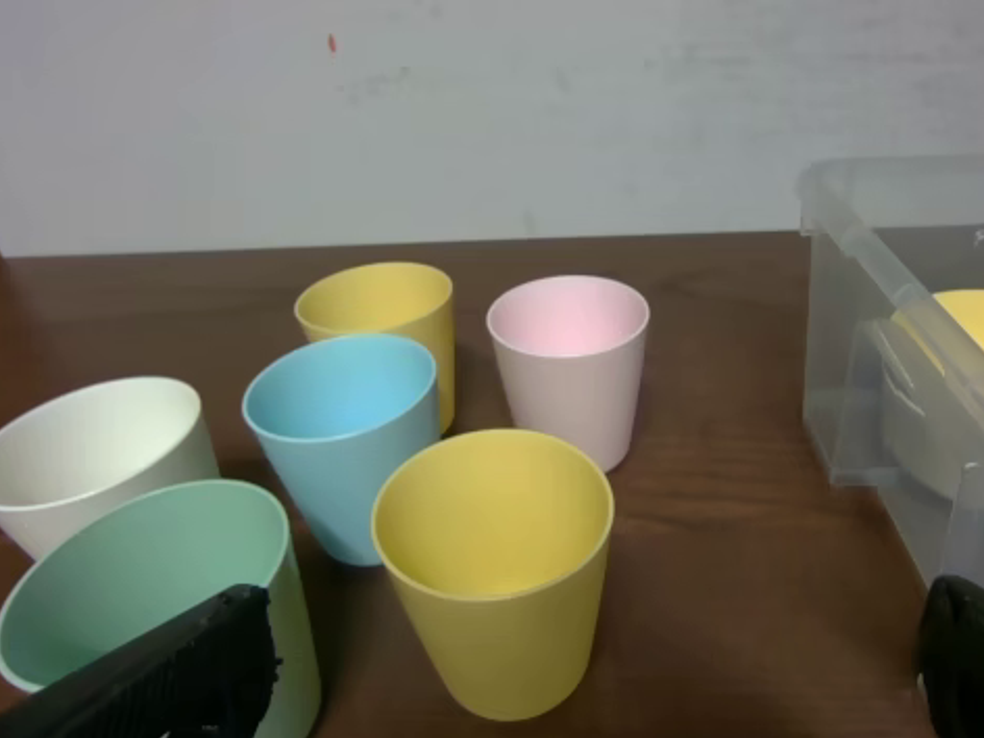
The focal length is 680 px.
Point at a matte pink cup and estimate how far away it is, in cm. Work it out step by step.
Position in the image: (566, 320)
Edge pixels: (496, 358), (639, 379)
Apparent size = √((639 − 496)² + (379 − 358)²) = 145 px
Actual size ≈ 6.8 cm
Depth = focal length × actual size ÷ apparent size = 680 × 6.8 ÷ 145 = 31.9 cm
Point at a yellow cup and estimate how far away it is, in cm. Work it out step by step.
Position in the image: (497, 503)
Edge pixels: (452, 438), (575, 684)
Apparent size = √((575 − 452)² + (684 − 438)²) = 275 px
Actual size ≈ 9.8 cm
Depth = focal length × actual size ÷ apparent size = 680 × 9.8 ÷ 275 = 24.2 cm
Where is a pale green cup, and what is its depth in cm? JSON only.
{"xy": [194, 540], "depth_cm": 23.5}
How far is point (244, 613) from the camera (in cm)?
9.2
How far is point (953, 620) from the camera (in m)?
0.081
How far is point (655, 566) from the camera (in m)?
0.300
